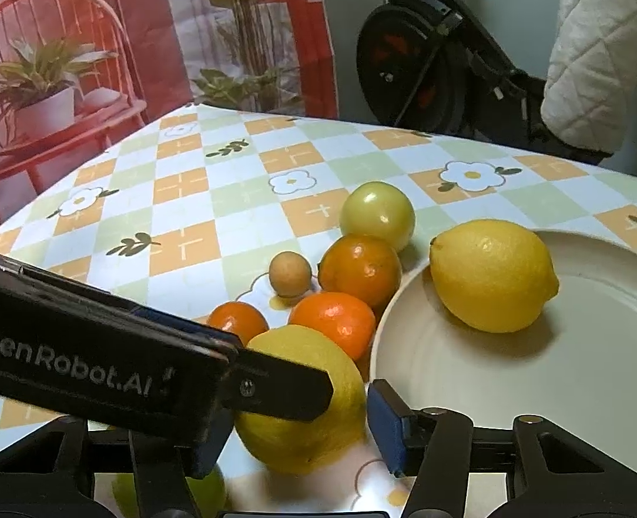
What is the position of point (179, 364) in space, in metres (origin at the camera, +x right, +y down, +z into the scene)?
(-0.026, 0.020, 0.079)

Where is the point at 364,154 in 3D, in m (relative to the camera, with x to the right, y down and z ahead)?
(0.043, -0.098, 0.403)

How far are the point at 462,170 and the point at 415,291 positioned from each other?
0.605 ft

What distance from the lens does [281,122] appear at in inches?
19.64

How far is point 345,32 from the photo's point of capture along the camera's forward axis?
136.8 cm

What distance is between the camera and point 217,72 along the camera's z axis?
94.1 centimetres

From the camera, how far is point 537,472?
2.46 inches

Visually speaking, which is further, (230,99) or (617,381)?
(230,99)

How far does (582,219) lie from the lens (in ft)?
0.939

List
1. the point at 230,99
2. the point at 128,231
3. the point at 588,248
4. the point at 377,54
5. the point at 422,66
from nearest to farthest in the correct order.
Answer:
the point at 588,248 → the point at 128,231 → the point at 230,99 → the point at 422,66 → the point at 377,54

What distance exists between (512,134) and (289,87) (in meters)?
0.567

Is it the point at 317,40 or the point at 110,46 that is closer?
the point at 110,46

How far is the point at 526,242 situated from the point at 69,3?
93.4 cm

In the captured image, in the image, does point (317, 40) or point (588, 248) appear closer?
point (588, 248)

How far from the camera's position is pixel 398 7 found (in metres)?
1.072

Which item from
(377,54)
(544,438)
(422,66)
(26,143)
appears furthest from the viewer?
(377,54)

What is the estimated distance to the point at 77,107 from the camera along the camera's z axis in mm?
805

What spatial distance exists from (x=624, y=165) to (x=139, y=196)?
1.169 metres

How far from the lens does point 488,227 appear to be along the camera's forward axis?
199mm

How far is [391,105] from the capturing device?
4.287 ft

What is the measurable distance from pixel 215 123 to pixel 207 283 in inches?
12.35

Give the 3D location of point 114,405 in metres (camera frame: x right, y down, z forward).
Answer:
(-0.038, 0.027, 0.072)
